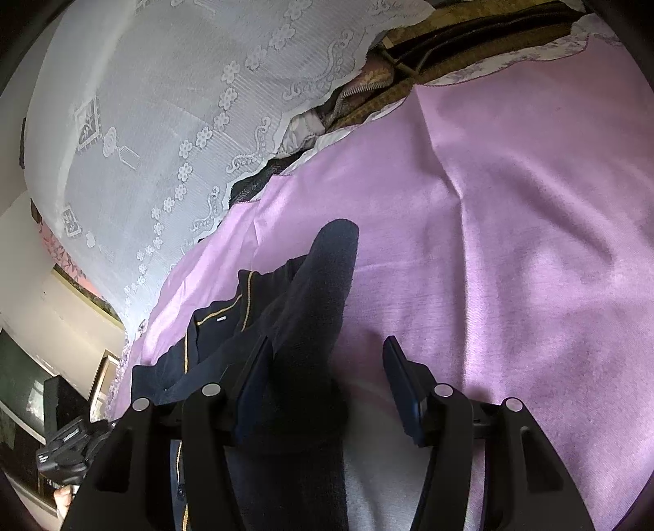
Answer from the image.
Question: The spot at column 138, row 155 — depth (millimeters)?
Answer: Around 445 mm.

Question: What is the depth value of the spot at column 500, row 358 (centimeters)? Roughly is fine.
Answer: Roughly 8 cm.

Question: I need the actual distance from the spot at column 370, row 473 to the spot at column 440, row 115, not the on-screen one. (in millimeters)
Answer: It's about 236 mm.

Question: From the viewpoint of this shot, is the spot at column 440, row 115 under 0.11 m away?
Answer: No.

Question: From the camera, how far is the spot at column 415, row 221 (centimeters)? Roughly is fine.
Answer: Roughly 16 cm.

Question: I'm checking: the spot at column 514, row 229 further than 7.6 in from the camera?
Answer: No.

